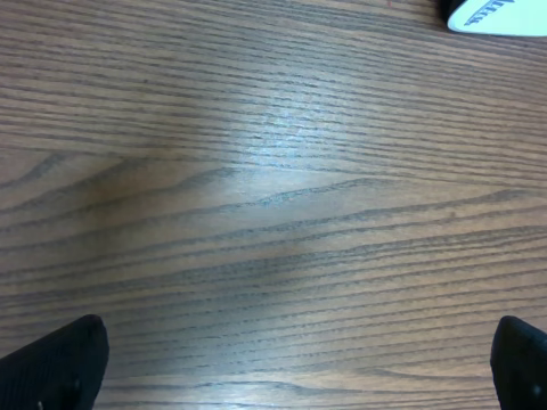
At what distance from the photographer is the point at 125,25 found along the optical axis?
0.617 ft

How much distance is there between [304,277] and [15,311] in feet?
0.50

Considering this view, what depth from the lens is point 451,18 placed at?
0.20 meters

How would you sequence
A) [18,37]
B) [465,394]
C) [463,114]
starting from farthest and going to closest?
[465,394]
[463,114]
[18,37]

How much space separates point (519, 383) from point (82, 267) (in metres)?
0.19

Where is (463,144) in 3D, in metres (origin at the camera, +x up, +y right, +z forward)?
(0.038, 0.118, 0.223)

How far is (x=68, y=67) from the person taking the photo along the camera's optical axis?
0.19 m

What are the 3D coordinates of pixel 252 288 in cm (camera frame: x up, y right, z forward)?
(-4.8, -1.2, 21.3)

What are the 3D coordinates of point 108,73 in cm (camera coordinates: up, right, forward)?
(6.6, -8.2, 18.9)

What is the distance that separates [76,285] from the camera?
0.650 feet

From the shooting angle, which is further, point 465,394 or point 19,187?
point 465,394

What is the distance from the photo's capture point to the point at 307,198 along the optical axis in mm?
212

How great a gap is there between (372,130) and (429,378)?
16.6cm

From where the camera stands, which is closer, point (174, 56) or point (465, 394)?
point (174, 56)

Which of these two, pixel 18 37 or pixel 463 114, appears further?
pixel 463 114

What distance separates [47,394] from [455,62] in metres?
0.24

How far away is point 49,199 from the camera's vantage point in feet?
0.63

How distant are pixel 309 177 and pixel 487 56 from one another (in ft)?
0.44

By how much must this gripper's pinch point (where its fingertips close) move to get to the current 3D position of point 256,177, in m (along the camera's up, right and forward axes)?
(0.049, -0.013, 0.111)

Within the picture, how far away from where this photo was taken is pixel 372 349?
22.9cm

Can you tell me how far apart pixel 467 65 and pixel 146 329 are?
24.3 centimetres

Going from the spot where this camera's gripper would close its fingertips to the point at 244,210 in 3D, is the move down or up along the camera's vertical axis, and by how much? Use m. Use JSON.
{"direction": "up", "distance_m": 0.031}

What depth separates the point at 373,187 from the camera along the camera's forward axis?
217 millimetres

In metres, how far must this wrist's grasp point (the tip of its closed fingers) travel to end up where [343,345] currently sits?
0.15

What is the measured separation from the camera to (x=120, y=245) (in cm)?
19.9

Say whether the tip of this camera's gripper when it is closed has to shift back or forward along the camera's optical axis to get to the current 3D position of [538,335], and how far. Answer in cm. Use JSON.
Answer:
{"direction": "back", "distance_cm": 2.0}

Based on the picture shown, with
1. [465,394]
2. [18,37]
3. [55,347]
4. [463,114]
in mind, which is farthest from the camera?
[465,394]
